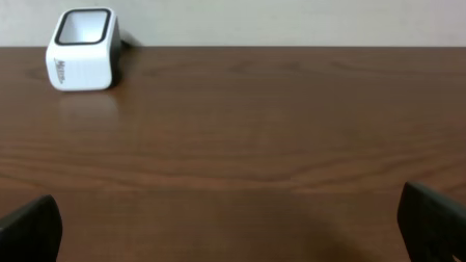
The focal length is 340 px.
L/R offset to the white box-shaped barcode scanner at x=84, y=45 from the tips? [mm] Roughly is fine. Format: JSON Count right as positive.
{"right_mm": -188}
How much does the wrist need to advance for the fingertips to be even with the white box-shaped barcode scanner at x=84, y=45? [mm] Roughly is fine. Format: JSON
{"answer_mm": 372}
